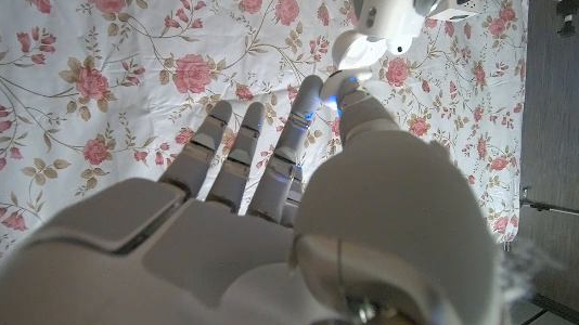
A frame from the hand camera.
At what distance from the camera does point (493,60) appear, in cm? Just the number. 89.1
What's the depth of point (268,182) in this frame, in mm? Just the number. 130
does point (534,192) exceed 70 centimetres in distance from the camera Yes.
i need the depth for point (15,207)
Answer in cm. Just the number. 43.6
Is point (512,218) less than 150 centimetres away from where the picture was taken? Yes.
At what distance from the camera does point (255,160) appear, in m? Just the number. 0.613
